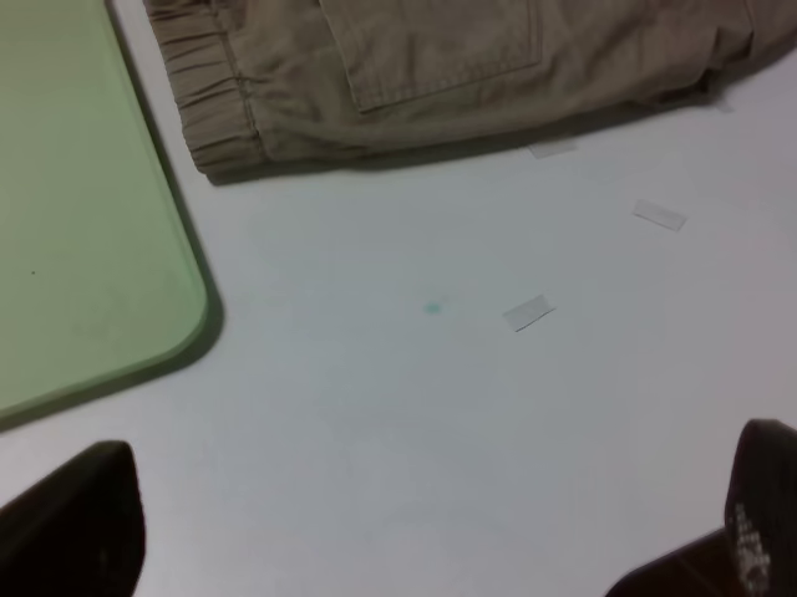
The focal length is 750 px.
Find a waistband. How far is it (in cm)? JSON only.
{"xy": [212, 100], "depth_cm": 45.9}
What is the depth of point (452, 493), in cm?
36.7
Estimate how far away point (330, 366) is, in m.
0.404
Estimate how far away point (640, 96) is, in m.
0.495
